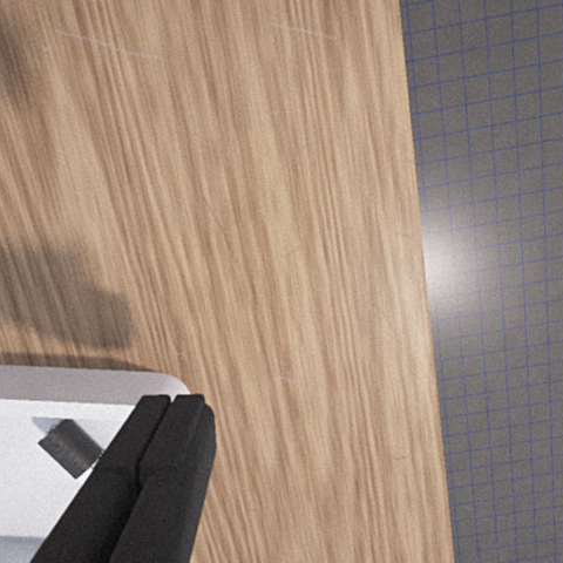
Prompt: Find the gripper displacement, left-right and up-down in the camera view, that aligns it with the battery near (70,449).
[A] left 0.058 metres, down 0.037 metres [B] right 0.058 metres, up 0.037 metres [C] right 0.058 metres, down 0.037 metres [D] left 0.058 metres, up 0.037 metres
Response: A

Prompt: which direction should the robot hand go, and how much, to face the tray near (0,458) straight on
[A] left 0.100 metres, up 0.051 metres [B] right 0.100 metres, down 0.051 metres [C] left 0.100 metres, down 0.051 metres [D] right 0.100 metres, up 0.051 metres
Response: C

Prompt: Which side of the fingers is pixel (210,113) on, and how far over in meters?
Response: right 0.004 metres

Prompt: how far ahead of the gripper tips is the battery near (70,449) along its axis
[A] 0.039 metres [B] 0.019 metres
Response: A

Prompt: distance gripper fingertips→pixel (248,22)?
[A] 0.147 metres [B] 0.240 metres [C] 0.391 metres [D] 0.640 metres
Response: A

